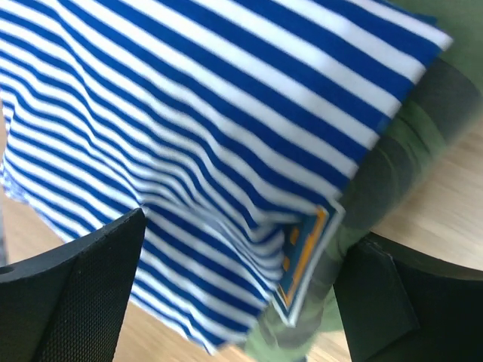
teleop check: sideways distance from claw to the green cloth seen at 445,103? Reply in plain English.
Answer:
Compared with the fingertips, the green cloth seen at 445,103 sits off to the side by 0.076 metres right.
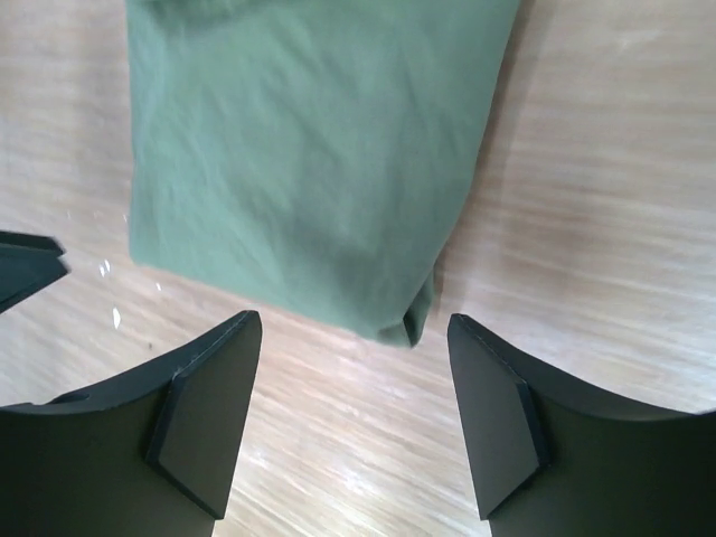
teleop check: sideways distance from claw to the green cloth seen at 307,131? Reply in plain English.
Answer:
Compared with the fingertips, the green cloth seen at 307,131 sits off to the side by 0.023 metres left.
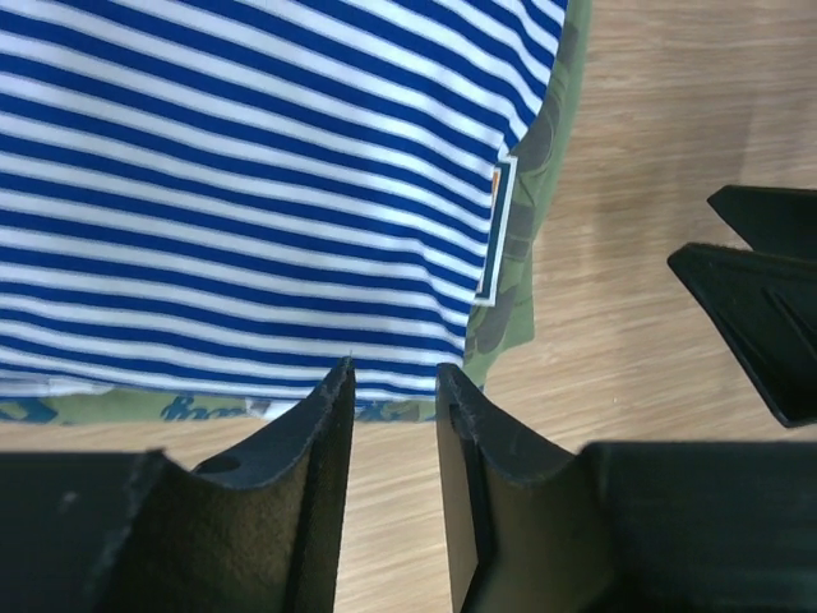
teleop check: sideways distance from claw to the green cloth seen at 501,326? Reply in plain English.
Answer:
Compared with the fingertips, the green cloth seen at 501,326 sits off to the side by 0.045 metres right.
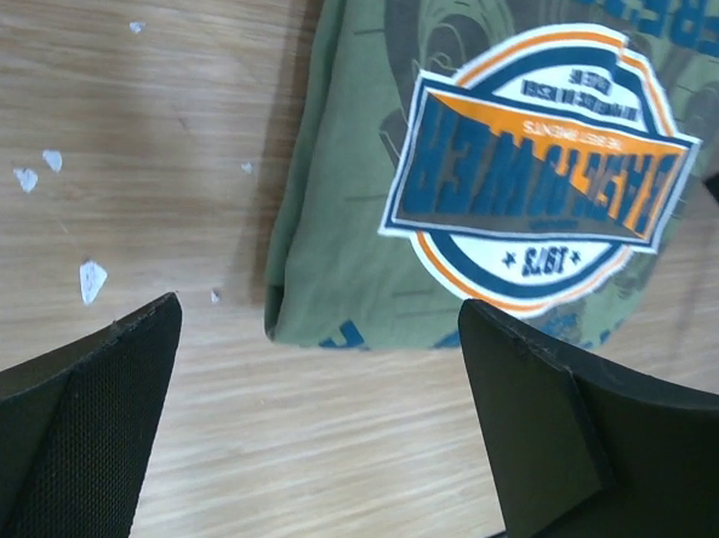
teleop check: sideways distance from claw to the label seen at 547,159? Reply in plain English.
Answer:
Compared with the fingertips, the label seen at 547,159 sits off to the side by 0.096 metres right.
